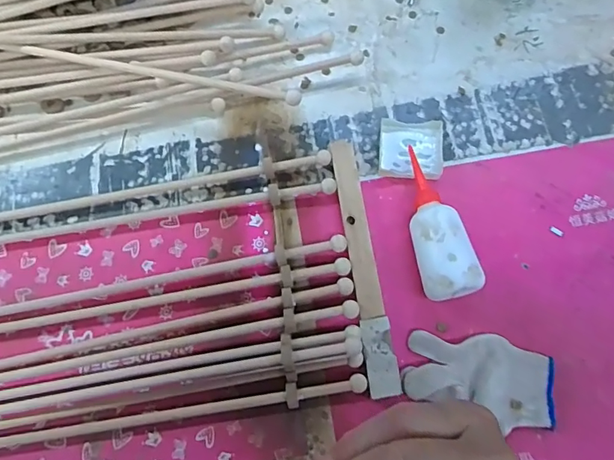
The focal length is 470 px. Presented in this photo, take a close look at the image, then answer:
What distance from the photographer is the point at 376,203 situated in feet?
1.83

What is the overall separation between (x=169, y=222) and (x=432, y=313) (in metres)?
0.32

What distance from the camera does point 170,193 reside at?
1.876 feet

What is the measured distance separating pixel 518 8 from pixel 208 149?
1.491 feet

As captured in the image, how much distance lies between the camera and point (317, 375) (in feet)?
1.68

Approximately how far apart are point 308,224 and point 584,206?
1.074ft

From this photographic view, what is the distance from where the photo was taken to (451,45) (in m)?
0.61

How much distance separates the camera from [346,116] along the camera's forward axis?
0.59 m

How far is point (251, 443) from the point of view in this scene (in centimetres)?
48.5

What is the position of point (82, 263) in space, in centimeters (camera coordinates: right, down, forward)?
(-25.7, 3.8, 55.1)

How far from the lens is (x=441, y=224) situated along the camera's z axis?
1.586ft

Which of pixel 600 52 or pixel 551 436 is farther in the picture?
pixel 600 52

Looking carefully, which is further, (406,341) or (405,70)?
(405,70)

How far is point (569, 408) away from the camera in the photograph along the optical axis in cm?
46.4

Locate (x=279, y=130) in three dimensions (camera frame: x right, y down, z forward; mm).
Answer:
(-34, -125, 588)

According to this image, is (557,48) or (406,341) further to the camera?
(557,48)

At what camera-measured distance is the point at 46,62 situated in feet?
1.97

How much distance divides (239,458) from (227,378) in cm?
8.0

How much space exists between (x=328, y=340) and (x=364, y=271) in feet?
0.28

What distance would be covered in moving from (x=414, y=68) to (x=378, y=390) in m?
0.40

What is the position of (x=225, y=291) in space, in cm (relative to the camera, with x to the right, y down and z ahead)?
(-9.0, 6.9, 53.0)
